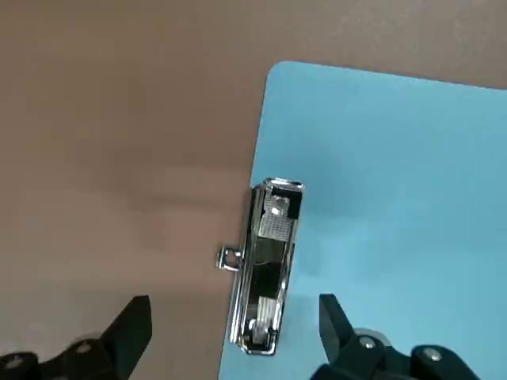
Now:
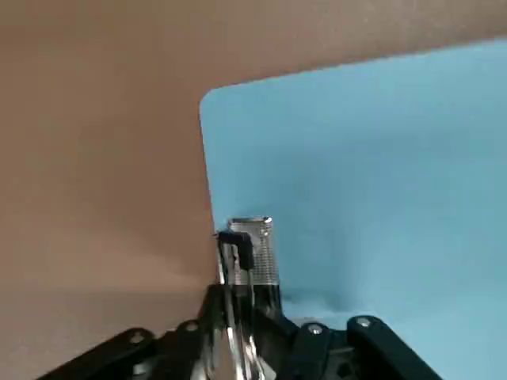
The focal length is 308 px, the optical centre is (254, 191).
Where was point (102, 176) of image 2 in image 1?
[98, 151]
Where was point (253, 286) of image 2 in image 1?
moved
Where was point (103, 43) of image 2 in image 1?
[107, 34]
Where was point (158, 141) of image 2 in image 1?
[150, 123]
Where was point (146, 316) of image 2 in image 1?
[128, 278]
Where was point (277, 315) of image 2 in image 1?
on the gripper
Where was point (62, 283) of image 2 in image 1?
[56, 244]
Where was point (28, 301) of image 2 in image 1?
[24, 258]
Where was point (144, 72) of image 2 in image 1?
[142, 62]
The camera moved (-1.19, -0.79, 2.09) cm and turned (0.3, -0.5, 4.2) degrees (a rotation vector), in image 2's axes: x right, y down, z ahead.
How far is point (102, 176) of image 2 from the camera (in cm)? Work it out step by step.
In image 1: (98, 151)
Lens distortion: small
With the camera's turn undone = (98, 151) rotated by (-0.3, 0.5, -4.2) degrees = (99, 164)
Disparity in y = 164 − 176 = -12 px
Pixels from centre = 164 − 191 = -27 px
Depth = (focal length × move down − pixels from centre × move ahead) / disparity = (308 × (-0.79) − (-27) × 2.09) / (-12) = (-243.32 − (-56.43)) / (-12) = -186.89 / (-12) = 15.6 cm
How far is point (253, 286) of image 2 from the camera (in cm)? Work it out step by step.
In image 1: it moved, so can't triangulate
Estimated depth ≈ 14.0 cm
